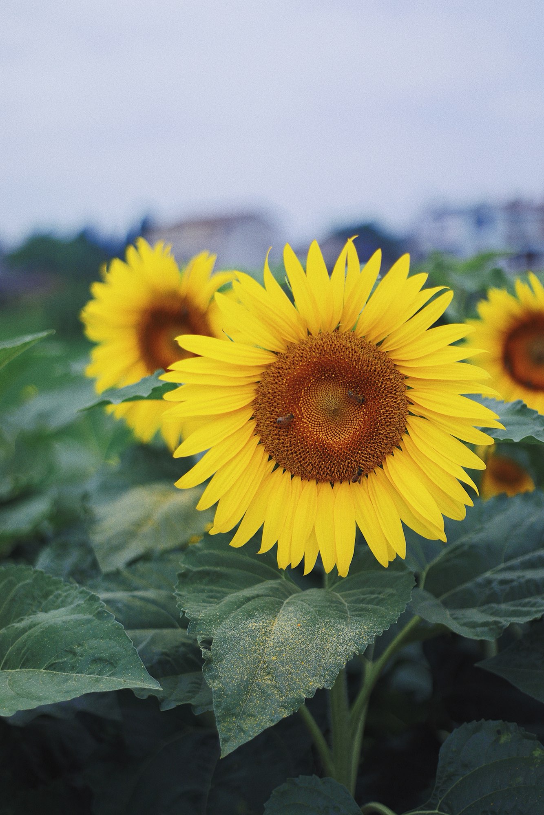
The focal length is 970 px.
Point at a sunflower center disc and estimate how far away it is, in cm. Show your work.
Position in the image: (330, 408)
Edges: (260, 436), (403, 377)
Size in the image = √((403 − 260)² + (436 − 377)²) = 155 px
Actual size ≈ 9.3 cm
Depth = focal length × actual size ÷ size in the image = 970 × 9.3 ÷ 155 = 58.2 cm
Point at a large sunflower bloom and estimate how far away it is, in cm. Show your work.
Position in the image: (332, 412)
Edges: (305, 571), (351, 243)
Size in the image = √((351 − 305)² + (571 − 243)²) = 331 px
Actual size ≈ 19.3 cm
Depth = focal length × actual size ÷ size in the image = 970 × 19.3 ÷ 331 = 56.6 cm
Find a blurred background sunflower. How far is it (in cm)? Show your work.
Position in the image: (147, 324)
Edges: (124, 420), (169, 247)
Size in the image = √((169 − 124)² + (420 − 247)²) = 179 px
Actual size ≈ 15.7 cm
Depth = focal length × actual size ÷ size in the image = 970 × 15.7 ÷ 179 = 85.1 cm
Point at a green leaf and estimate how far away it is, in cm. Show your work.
Position in the image: (277, 628)
Edges: (204, 651), (409, 591)
Size in the image = √((409 − 204)² + (651 − 591)²) = 214 px
Actual size ≈ 11.5 cm
Depth = focal length × actual size ÷ size in the image = 970 × 11.5 ÷ 214 = 52.1 cm
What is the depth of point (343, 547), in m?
0.562
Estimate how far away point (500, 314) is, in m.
0.830
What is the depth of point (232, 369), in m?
0.569
